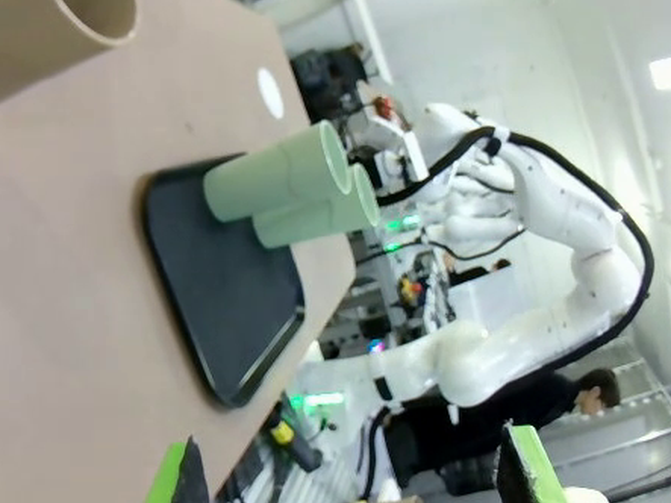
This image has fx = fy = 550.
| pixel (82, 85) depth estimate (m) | 0.5 |
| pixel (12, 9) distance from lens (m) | 0.2 |
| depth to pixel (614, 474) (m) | 4.1 |
